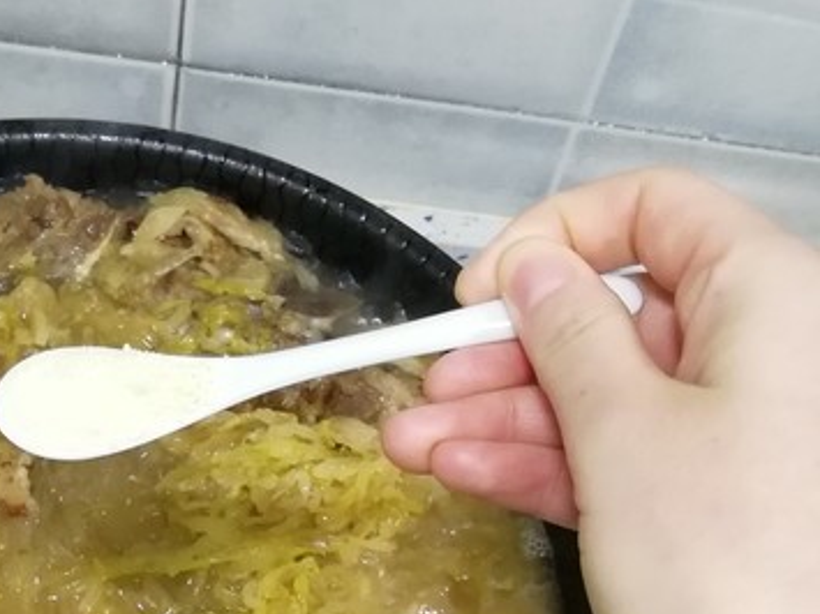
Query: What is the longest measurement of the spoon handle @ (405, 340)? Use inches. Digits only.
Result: 3.3
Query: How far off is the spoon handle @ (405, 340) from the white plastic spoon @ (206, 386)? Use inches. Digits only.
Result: 1.7
